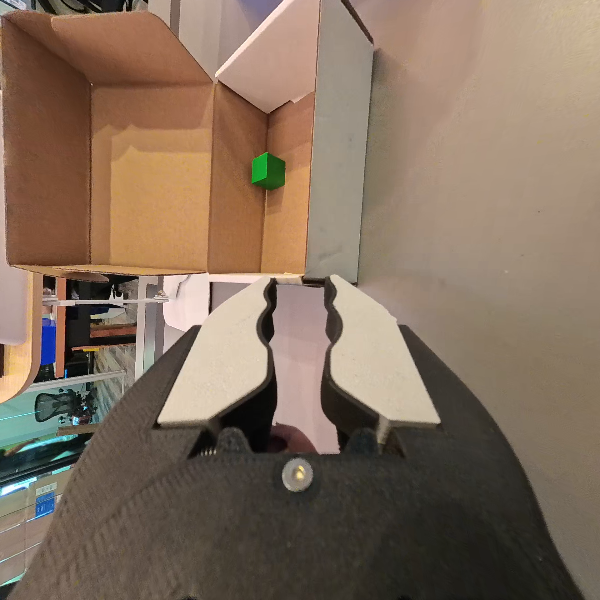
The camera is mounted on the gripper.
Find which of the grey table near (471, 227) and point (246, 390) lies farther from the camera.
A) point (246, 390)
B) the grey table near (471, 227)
B
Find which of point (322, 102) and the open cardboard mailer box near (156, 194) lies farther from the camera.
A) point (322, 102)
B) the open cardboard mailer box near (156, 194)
B
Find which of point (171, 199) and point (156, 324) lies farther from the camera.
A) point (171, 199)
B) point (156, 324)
B
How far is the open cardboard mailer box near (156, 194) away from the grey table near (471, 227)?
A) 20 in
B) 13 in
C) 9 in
C
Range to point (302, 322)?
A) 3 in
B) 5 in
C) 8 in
C
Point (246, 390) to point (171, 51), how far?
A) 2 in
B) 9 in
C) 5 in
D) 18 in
B
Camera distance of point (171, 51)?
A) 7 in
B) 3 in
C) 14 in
A
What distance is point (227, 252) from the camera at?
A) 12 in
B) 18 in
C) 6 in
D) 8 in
D
